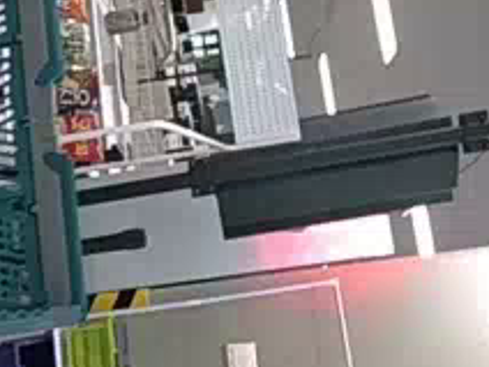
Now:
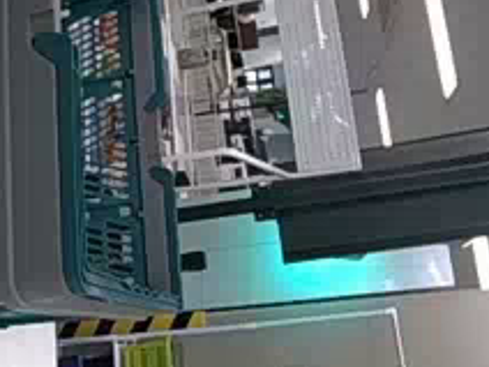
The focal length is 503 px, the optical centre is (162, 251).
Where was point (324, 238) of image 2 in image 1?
[263, 213]
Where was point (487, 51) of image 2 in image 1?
[425, 17]
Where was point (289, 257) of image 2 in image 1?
[228, 232]
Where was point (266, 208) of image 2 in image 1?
[203, 183]
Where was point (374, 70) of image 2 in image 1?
[318, 33]
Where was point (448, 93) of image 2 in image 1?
[388, 58]
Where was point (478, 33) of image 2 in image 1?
out of view
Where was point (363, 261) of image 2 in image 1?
[305, 233]
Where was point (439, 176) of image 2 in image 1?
[377, 147]
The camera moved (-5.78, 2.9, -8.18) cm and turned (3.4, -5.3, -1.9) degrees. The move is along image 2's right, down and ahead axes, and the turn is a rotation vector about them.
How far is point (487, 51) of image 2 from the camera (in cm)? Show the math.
In image 1: (425, 17)
Lens distortion: too large to triangulate
Depth ≈ 369.1 cm
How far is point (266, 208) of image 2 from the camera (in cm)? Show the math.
In image 1: (203, 183)
Lens distortion: small
Corrected for the turn = (203, 183) rotated by (-3.4, 5.3, 1.9) degrees = (252, 215)
Shift in x = 252 - 266 = -14 px
Pixels from centre = 252 - 162 = 90 px
Depth = (focal length · move right - pixels from centre · move ahead) / shift = (503 · (-5.78) - 90 · (-8.18)) / (-14) = (-2907.34 - (-736.2)) / (-14) = -2171.14 / (-14) = 155.1 cm
